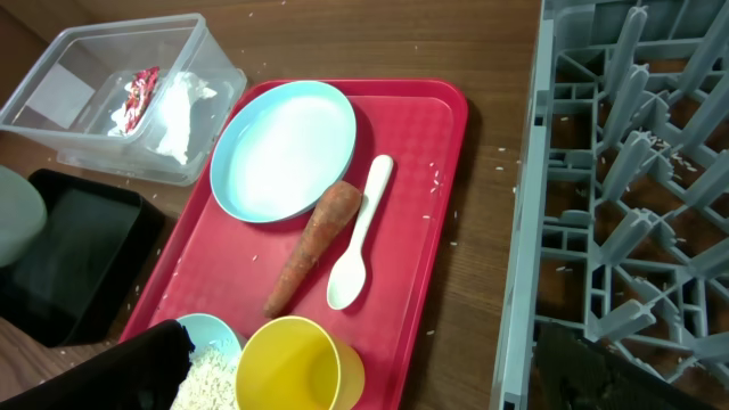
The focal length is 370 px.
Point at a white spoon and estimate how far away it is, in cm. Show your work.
Location: (347, 277)
Endpoints: (337, 309), (388, 157)
Size in the image = √((388 - 337)² + (309 - 157)²) = 160 px
Actual size ≈ 15.5 cm
Distance from the camera = focal length · actual size / size in the image = 370 · 15.5 / 160 = 35.8 cm
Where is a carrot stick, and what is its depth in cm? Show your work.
Location: (340, 201)
Endpoints: (267, 299), (352, 186)
Size in the image = √((352 - 267)² + (299 - 186)²) = 141 px
Actual size ≈ 13.0 cm
Distance from the camera = focal length · actual size / size in the image = 370 · 13.0 / 141 = 34.1 cm
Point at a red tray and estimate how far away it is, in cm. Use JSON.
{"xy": [209, 279], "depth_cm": 39.4}
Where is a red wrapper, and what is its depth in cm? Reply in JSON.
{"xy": [145, 78], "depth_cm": 53.0}
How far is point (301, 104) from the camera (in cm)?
45.5
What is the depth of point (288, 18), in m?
0.552
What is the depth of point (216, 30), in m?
0.608
